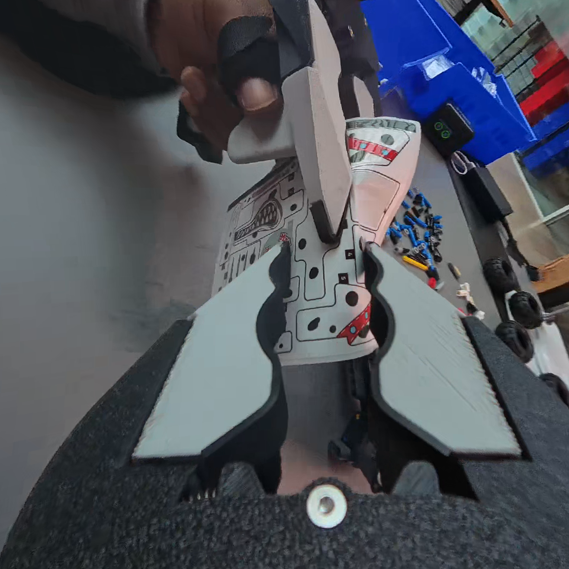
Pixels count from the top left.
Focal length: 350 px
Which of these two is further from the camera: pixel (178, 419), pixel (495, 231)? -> Pixel (495, 231)
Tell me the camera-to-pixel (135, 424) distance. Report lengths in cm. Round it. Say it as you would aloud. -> Seven centimetres
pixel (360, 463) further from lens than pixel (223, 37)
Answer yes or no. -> Yes
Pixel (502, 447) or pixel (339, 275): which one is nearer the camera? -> Pixel (502, 447)
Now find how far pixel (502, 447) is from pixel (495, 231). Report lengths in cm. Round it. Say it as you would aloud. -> Sixty-four centimetres
